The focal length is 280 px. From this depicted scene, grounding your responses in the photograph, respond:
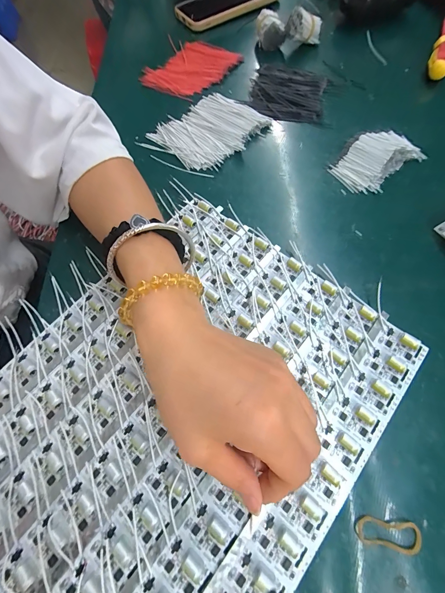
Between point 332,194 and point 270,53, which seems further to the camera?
point 270,53

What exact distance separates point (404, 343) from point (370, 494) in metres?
0.106

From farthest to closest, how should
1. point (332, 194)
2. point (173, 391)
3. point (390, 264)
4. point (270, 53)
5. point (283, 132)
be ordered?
1. point (270, 53)
2. point (283, 132)
3. point (332, 194)
4. point (390, 264)
5. point (173, 391)

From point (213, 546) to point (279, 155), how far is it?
1.147ft

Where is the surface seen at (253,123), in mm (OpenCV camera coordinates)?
(37, -205, 331)

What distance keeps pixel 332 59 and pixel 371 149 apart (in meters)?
0.227

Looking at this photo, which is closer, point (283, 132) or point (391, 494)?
point (391, 494)

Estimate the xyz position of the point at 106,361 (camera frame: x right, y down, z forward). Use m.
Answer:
(-0.091, 0.050, 0.223)

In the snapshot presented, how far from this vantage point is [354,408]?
20.1 cm

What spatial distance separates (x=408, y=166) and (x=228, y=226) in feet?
0.681

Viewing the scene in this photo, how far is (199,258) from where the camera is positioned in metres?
0.255

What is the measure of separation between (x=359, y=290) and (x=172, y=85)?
37.5 centimetres

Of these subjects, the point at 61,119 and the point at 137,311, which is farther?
the point at 61,119

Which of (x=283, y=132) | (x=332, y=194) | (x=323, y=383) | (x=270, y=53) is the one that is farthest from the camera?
(x=270, y=53)

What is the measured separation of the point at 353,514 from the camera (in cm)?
17.6

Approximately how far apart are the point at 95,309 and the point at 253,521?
19.3cm

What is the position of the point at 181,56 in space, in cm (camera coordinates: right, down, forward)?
(-6.0, -35.5, 41.2)

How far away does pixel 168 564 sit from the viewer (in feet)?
0.557

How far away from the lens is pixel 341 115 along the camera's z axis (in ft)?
1.118

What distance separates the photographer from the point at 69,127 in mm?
217

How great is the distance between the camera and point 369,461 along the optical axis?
0.188 m

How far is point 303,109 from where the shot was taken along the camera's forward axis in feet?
1.128

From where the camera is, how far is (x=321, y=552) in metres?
0.170
